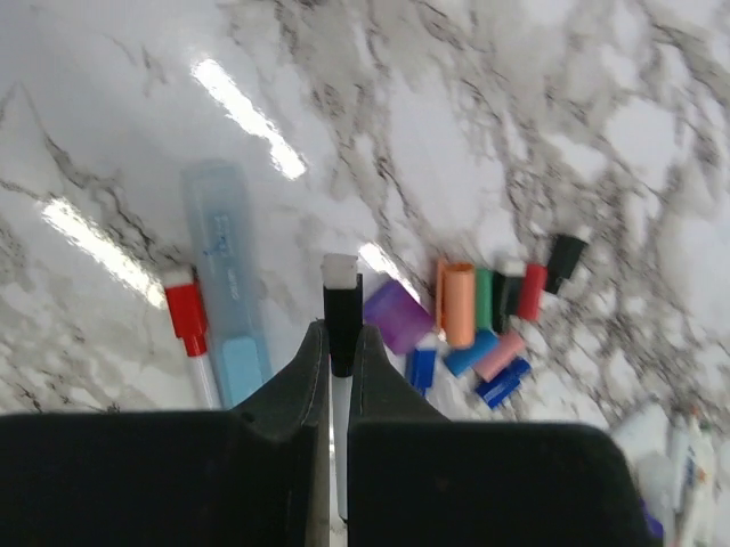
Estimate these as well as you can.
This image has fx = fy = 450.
Question: What distance is point (176, 291) from the camera at, in m? Reply in plain English.
Answer: Point (176, 291) sits about 0.187 metres away.

Question: Compare the depth of point (108, 29) and point (311, 319). Which is farther? Reply in plain English.
Answer: Point (311, 319) is more distant.

Question: From the camera's point of view, which is nearer: point (14, 350) or point (591, 138)? Reply in plain English.
Answer: Point (14, 350).

Question: I want to know how far point (256, 234) is from the camera. [m] Reply in plain English.
Answer: Close to 0.202 metres.

